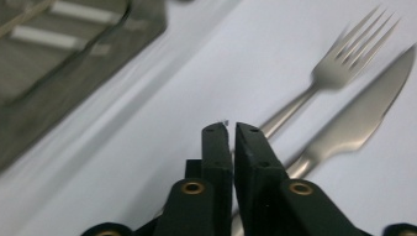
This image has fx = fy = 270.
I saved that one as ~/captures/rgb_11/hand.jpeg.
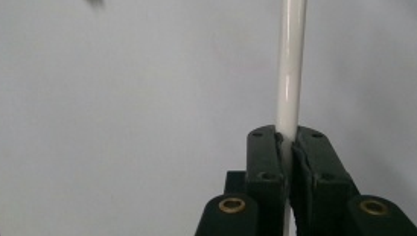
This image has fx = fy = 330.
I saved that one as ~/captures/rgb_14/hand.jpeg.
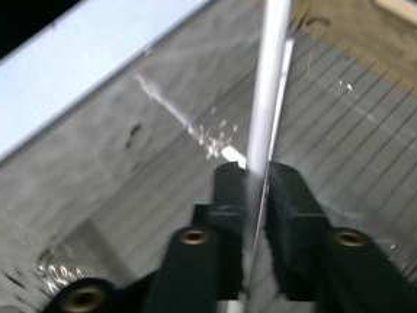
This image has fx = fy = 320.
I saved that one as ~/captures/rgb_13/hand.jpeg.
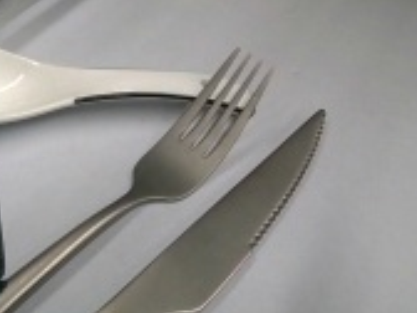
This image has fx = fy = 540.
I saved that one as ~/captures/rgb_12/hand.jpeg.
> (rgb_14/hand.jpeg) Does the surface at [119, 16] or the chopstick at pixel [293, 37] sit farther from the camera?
the surface at [119, 16]
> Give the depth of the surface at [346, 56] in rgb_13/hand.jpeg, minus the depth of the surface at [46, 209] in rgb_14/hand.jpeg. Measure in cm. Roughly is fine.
3 centimetres
